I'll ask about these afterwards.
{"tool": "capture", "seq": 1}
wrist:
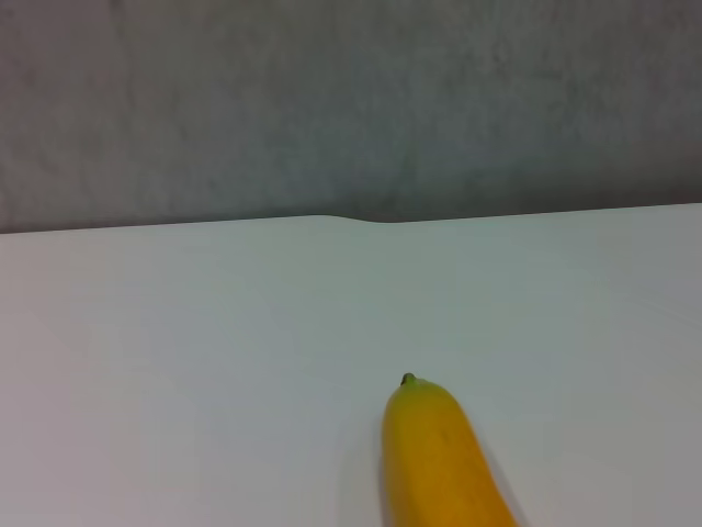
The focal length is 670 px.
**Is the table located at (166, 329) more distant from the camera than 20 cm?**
Yes

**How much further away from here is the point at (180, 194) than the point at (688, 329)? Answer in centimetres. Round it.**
9 cm

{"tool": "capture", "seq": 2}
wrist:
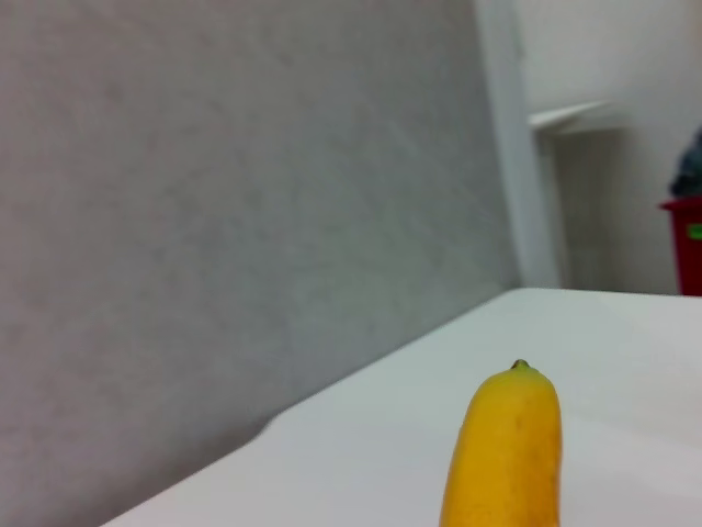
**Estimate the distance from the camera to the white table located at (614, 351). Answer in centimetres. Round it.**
60 cm

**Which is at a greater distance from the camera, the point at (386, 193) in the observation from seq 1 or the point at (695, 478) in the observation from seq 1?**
The point at (386, 193) in the observation from seq 1

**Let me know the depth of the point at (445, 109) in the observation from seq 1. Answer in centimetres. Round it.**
47 cm

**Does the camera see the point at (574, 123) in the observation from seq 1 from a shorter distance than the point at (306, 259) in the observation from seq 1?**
No

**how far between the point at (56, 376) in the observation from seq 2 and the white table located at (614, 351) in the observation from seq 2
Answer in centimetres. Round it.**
48 cm

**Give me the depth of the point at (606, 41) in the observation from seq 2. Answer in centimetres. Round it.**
215 cm

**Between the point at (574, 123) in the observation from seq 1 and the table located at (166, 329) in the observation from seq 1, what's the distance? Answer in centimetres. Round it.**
33 cm

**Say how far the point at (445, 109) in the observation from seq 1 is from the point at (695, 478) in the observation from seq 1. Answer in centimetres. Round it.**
28 cm

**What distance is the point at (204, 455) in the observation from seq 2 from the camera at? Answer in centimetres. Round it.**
62 cm

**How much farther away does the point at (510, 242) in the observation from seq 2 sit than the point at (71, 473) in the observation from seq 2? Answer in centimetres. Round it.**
32 cm

